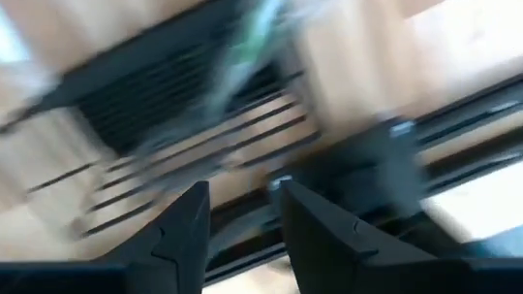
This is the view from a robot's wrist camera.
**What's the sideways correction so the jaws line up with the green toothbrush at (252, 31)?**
0.5 inches to the right, more or less.

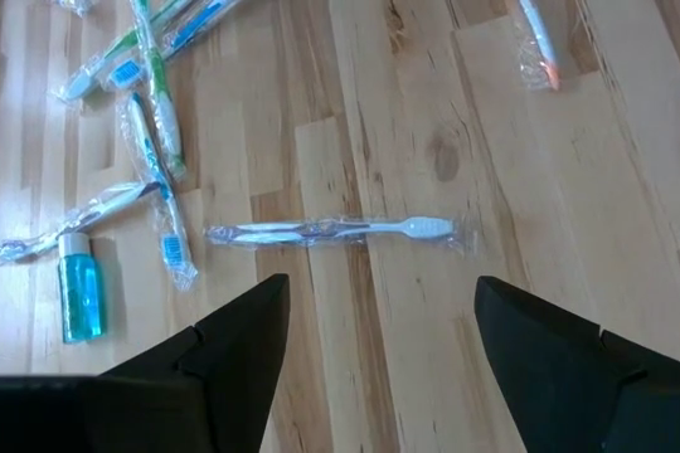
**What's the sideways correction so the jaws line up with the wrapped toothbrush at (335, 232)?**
0.8 inches to the left, more or less.

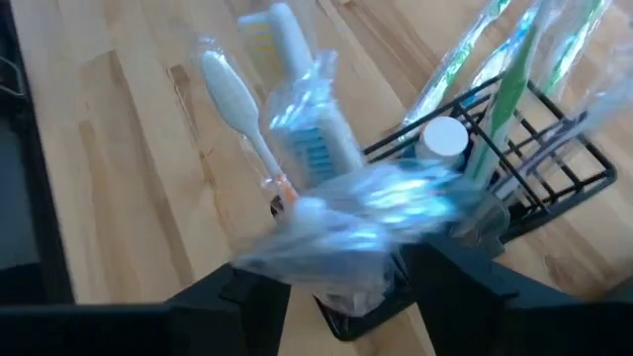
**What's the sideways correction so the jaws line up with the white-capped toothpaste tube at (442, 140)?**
1.9 inches to the right, more or less.

